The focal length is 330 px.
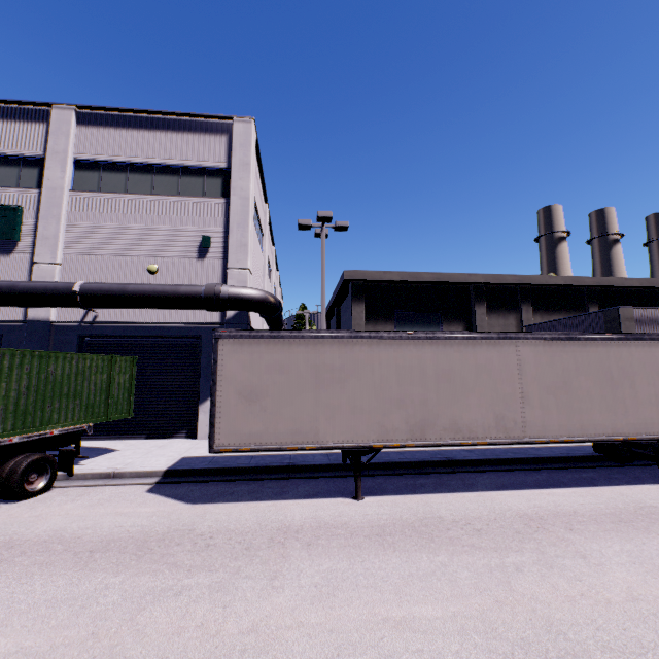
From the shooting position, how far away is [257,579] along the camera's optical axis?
15.9 ft

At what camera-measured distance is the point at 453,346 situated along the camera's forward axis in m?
8.43

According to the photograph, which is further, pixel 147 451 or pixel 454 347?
pixel 147 451

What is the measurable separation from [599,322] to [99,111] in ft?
96.3

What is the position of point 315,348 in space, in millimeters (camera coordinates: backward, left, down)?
(-8055, 340, 466)

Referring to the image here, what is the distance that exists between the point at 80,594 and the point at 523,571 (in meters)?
6.37

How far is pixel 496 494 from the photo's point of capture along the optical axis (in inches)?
321

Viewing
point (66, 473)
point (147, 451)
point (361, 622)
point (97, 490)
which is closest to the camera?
point (361, 622)

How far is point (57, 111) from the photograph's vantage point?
14938 mm

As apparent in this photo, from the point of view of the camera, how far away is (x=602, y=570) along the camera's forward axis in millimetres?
5008

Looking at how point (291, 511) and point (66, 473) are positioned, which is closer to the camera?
point (291, 511)

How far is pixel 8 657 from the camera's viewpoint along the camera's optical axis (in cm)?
352

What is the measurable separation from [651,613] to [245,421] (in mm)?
7090

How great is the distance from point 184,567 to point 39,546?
293 cm

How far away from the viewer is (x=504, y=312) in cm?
2697

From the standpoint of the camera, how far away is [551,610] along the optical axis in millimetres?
4184

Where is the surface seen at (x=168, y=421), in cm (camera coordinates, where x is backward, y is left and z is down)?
(-1414, 692, 395)

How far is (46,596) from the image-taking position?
177 inches

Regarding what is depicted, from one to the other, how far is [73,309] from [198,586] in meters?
13.8

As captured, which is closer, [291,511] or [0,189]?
[291,511]

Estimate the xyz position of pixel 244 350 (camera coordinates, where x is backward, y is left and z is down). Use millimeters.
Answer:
(-7879, 2031, 505)

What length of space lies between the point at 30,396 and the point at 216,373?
514 cm

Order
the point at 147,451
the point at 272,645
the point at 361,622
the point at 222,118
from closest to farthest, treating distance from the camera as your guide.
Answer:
the point at 272,645 → the point at 361,622 → the point at 147,451 → the point at 222,118
